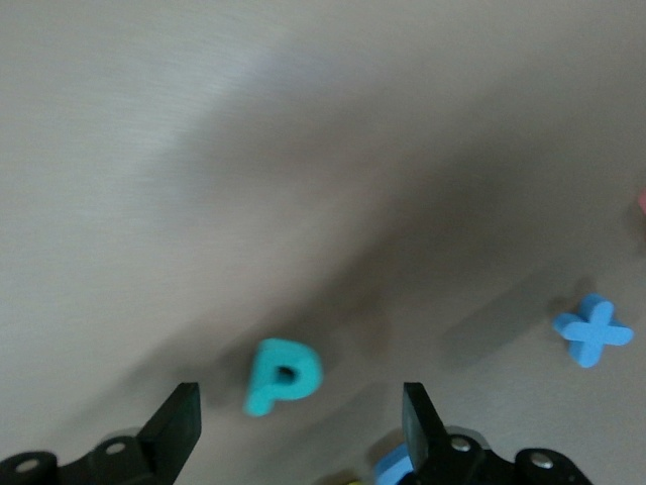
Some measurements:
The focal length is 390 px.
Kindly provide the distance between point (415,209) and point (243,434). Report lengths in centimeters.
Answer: about 11.8 cm
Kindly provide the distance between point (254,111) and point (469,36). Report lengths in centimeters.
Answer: about 7.5 cm
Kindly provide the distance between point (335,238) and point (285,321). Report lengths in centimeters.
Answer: about 3.8 cm
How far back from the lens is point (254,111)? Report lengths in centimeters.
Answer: about 12.9 cm
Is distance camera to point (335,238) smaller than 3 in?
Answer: nope
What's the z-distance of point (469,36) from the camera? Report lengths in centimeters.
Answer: about 12.7 cm
